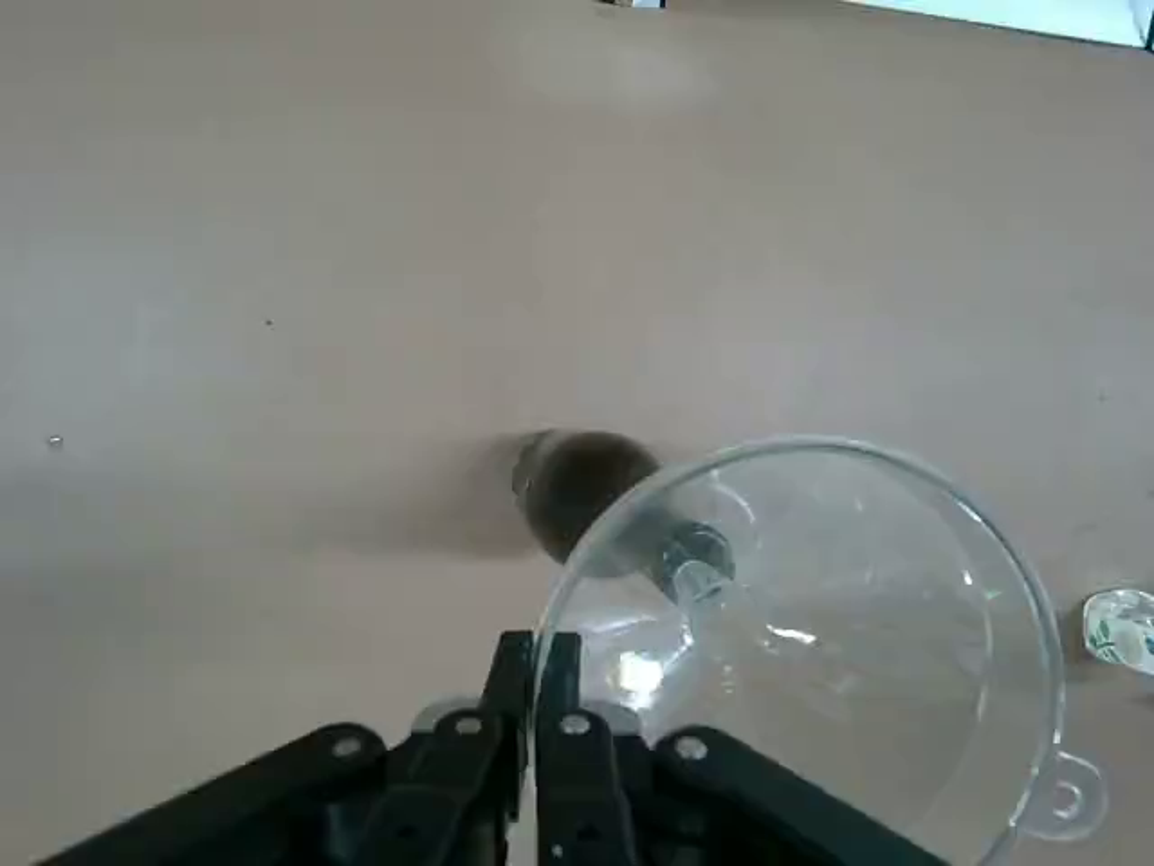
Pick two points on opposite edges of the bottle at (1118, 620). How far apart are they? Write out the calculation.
True size ≈ 6.4 cm
Opposite edges: (1118, 589), (1118, 663)
Size in the image = 663 - 589 = 74 px
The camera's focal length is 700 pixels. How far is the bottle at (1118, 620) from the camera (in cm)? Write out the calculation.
Depth = focal length · true size / size in the image = 700 · 6.4 / 74 = 60.5 cm
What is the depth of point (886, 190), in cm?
57.3
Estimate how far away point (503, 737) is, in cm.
11.4
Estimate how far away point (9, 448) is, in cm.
47.1
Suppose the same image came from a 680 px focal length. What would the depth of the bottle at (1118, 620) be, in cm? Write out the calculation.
Depth = focal length · true size / size in the image = 680 · 6.4 / 74 = 58.8 cm
